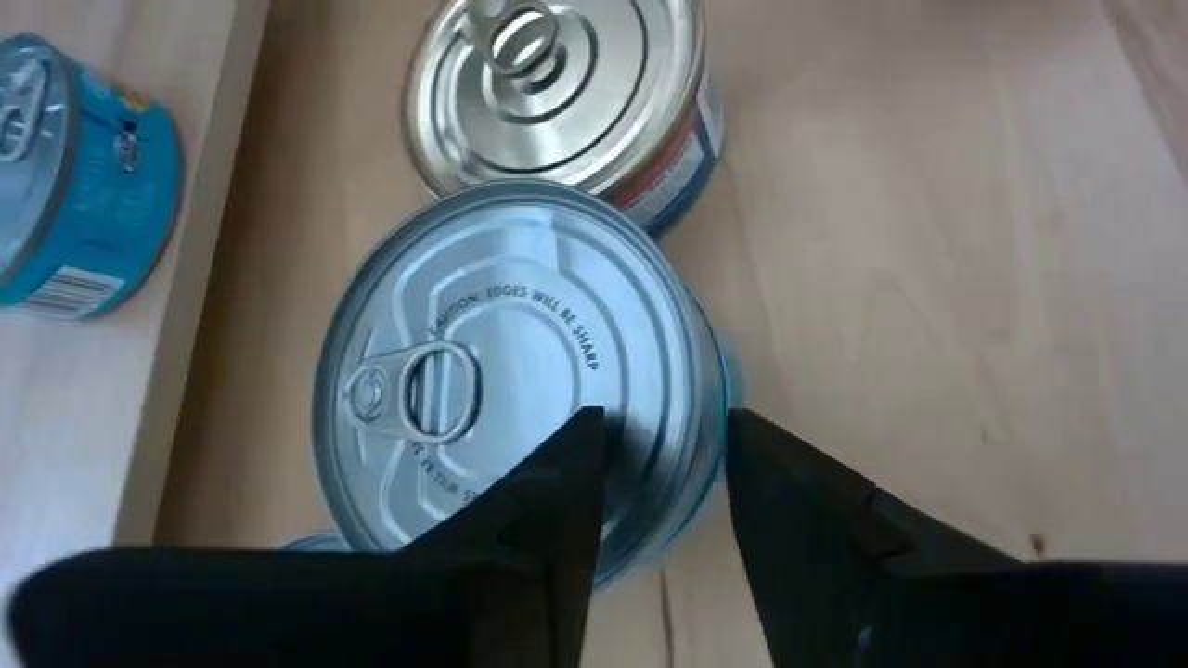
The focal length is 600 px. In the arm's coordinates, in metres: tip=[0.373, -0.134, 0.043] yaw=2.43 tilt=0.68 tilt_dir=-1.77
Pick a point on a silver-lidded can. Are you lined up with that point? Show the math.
Silver-lidded can: pixel (520, 379)
Where the gripper would land if lowered vertically: (654, 444)
Offset right in the image ≈ -0.022 m
Offset up in the image ≈ 0.012 m
Image right, in the arm's axes = (cos(yaw), sin(yaw)) = (cos(2.43), sin(2.43)) = (-0.757, 0.653)
Image up, in the arm's axes = (-sin(yaw), cos(yaw)) = (-0.653, -0.757)
Move = offset right · image right + offset up · image up = -0.022 · (-0.757, 0.653) + 0.012 · (-0.653, -0.757) = (0.009, -0.023) m
New position = tip + move = (0.373, -0.134) + (0.009, -0.023) = (0.382, -0.157) m
Distance to move = √(0.009² + (-0.023)²) = 0.025 m
Lined up (within 0.02 m)? 0.025 ≥ 0.02, so no
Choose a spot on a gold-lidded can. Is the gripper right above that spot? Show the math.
Gold-lidded can: pixel (555, 84)
Where the gripper would land if lowered vertically: (654, 444)
Offset right in the image ≈ -0.021 m
Offset up in the image ≈ 0.080 m
Image right, in the arm's axes = (cos(yaw), sin(yaw)) = (cos(2.43), sin(2.43)) = (-0.757, 0.653)
Image up, in the arm's axes = (-sin(yaw), cos(yaw)) = (-0.653, -0.757)
Move = offset right · image right + offset up · image up = -0.021 · (-0.757, 0.653) + 0.080 · (-0.653, -0.757) = (-0.036, -0.074) m
New position = tip + move = (0.373, -0.134) + (-0.036, -0.074) = (0.337, -0.208) m
Distance to move = √((-0.036)² + (-0.074)²) = 0.082 m
Lined up (within 0.02 m)? 0.082 ≥ 0.02, so no
